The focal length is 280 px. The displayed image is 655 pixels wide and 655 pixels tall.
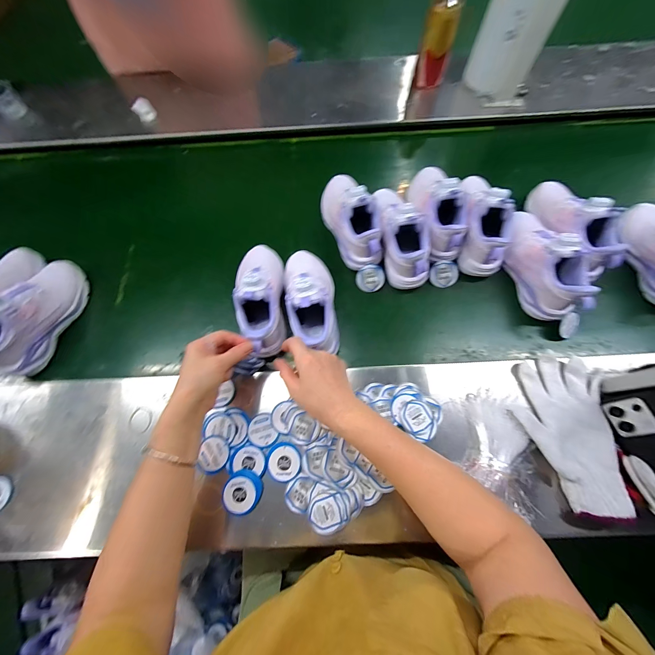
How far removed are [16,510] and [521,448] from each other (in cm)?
69.3

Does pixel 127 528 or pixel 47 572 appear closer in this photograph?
pixel 127 528

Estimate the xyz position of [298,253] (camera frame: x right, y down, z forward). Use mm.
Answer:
(-54, -137, 529)

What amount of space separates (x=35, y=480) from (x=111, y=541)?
22.2 centimetres

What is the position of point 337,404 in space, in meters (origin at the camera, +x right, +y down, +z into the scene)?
(0.011, 0.089, 0.329)

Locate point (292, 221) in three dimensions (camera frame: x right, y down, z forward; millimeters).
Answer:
(-72, -221, 587)

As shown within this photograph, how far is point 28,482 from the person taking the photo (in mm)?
397

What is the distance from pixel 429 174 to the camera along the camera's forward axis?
1.890ft

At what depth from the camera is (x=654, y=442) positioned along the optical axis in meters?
0.371

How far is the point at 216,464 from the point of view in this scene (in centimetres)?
40.6

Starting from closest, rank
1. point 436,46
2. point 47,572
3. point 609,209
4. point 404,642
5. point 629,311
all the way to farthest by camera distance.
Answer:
point 404,642, point 609,209, point 629,311, point 436,46, point 47,572

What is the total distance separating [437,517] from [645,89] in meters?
1.028

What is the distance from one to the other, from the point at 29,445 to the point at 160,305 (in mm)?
275

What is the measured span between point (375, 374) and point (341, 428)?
15.5 centimetres

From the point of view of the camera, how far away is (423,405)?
1.395 ft

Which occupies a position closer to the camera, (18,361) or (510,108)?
(18,361)

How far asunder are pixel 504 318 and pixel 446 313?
10.2 centimetres

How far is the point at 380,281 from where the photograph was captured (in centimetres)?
52.5

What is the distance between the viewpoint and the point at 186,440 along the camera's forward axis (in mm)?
335

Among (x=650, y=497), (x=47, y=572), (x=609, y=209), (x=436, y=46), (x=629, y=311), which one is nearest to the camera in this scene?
(x=650, y=497)

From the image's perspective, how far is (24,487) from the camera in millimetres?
395

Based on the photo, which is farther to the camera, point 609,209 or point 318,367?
point 609,209

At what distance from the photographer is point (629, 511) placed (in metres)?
0.350
